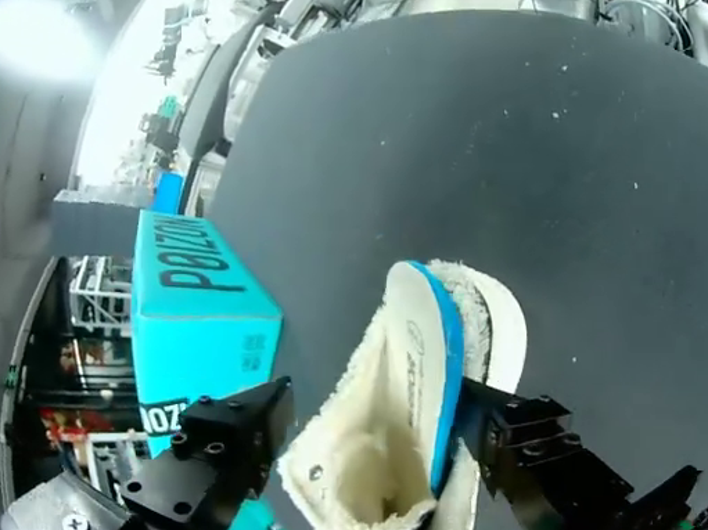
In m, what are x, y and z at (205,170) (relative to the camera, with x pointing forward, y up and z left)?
(1.110, 0.413, 0.646)

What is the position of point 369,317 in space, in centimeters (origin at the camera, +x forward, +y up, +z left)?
(22.1, -4.0, -1.2)

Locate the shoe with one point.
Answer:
[399, 411]

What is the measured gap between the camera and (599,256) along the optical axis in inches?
4.43

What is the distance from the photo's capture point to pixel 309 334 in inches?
10.69

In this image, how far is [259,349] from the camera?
0.971ft

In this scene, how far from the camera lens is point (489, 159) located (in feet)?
0.54

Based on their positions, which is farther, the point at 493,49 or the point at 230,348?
the point at 230,348

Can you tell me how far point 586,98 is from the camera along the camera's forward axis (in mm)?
115

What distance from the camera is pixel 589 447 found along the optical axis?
0.10 m

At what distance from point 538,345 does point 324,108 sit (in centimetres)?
31.3

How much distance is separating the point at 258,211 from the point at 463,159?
11.38 inches

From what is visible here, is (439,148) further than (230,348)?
No

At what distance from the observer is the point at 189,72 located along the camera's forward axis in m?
3.41

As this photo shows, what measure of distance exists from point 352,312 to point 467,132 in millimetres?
163

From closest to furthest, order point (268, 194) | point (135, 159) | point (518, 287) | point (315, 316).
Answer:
point (518, 287) < point (315, 316) < point (268, 194) < point (135, 159)

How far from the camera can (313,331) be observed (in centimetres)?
26.8

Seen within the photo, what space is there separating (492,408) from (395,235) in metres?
0.15
